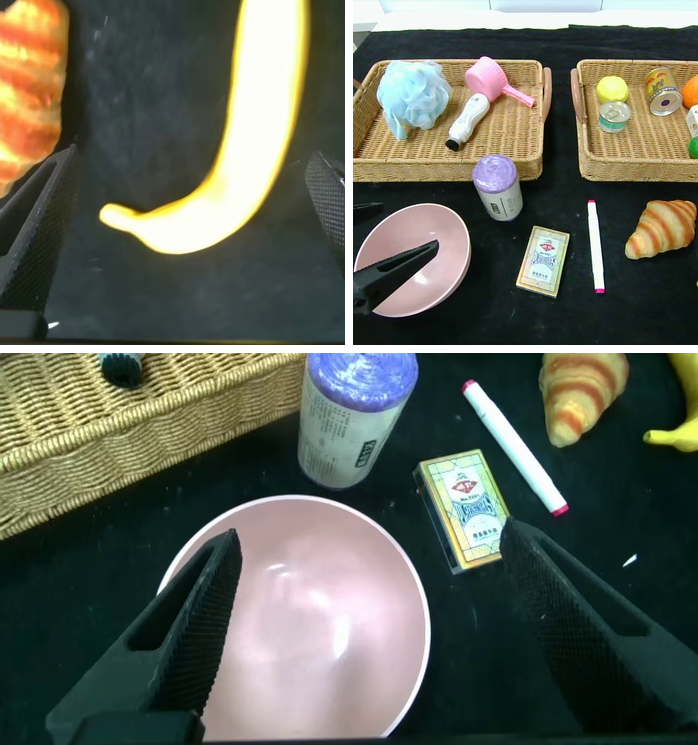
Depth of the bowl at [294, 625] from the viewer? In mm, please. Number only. 251
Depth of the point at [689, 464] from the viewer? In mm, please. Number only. 373
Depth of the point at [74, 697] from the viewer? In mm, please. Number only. 64
